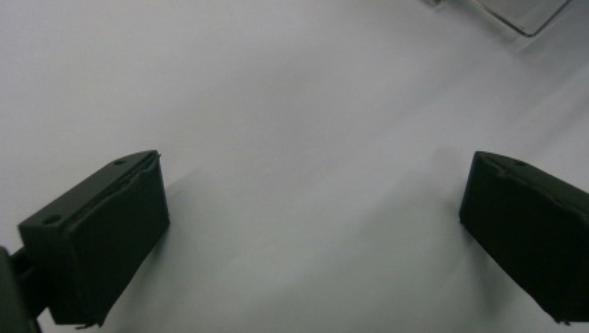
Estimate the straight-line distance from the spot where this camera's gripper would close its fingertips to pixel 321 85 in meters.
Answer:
0.036

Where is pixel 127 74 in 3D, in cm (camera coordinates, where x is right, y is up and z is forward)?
(-6.9, 3.8, 12.4)

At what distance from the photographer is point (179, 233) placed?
0.092m

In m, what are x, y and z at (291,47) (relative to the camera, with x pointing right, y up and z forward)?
(-0.002, 0.051, 0.128)

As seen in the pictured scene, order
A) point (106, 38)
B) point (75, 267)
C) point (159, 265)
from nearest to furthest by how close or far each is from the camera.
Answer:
1. point (75, 267)
2. point (159, 265)
3. point (106, 38)

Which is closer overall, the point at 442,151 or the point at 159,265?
the point at 159,265

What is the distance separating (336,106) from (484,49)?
0.233 ft

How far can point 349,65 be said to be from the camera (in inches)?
4.92

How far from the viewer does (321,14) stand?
0.135 meters

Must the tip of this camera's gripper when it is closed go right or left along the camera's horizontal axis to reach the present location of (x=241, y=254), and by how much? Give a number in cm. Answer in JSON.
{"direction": "left", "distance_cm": 2.7}

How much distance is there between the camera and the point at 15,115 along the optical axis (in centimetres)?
11.6

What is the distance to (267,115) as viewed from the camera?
11.6cm

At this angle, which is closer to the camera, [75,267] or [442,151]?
[75,267]

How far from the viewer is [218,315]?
0.090m

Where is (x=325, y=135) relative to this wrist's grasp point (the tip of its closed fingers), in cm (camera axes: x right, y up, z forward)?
(0.2, 1.4, 0.1)

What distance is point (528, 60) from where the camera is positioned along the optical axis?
0.414 feet

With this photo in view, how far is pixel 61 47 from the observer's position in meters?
0.129

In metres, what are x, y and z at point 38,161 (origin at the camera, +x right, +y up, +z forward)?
(-0.092, 0.002, 0.107)

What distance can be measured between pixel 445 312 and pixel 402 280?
0.046 feet

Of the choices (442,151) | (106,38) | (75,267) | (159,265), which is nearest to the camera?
(75,267)

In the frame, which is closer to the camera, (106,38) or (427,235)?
(427,235)

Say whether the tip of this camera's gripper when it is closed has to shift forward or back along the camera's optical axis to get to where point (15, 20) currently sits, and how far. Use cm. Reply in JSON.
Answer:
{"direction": "forward", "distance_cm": 2.3}

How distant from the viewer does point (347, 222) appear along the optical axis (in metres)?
0.101

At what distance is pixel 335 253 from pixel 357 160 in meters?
0.034

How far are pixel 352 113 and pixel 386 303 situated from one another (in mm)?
67
